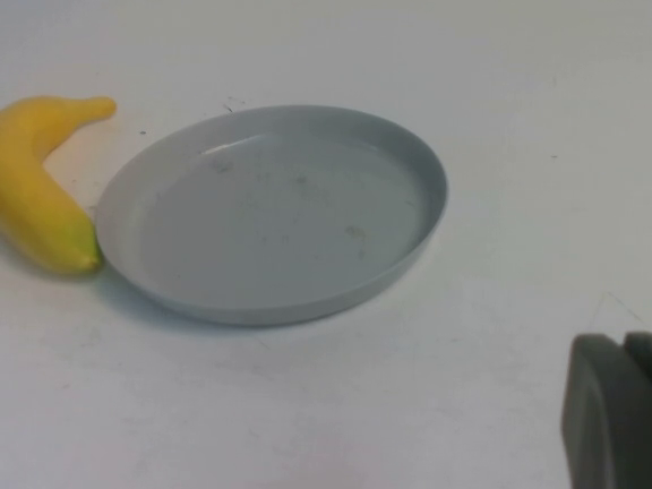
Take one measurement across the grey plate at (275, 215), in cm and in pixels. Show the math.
True size ≈ 19.2 cm
Edges: (97, 235), (446, 196)
Size in the image = √((446 − 97)² + (235 − 196)²) = 351 px
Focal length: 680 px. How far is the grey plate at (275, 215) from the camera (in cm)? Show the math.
Depth = focal length × true size / size in the image = 680 × 19.2 / 351 = 37.2 cm
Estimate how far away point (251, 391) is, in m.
0.304
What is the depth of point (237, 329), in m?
0.333
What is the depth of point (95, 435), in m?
0.289
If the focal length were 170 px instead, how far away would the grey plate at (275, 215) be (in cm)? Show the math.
Depth = focal length × true size / size in the image = 170 × 19.2 / 351 = 9.3 cm
